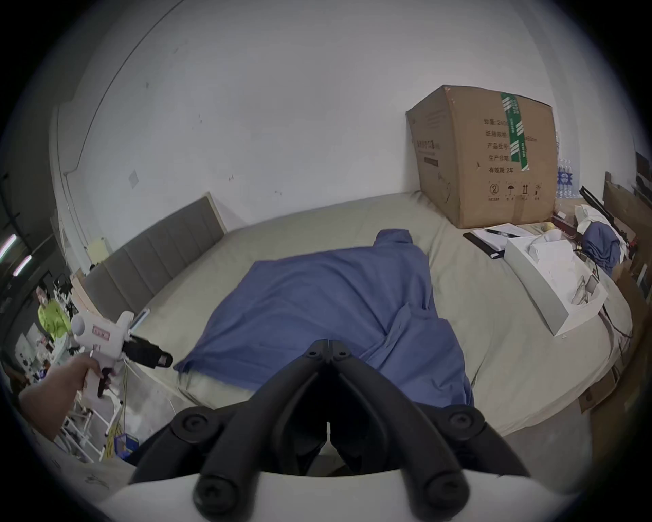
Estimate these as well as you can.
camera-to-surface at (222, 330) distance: 446 millimeters
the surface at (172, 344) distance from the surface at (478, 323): 809 millimeters
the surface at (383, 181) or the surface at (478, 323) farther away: The surface at (383, 181)
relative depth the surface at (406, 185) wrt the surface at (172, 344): 644 millimeters
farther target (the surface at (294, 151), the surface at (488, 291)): The surface at (294, 151)
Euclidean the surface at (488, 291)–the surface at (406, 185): 948 millimeters
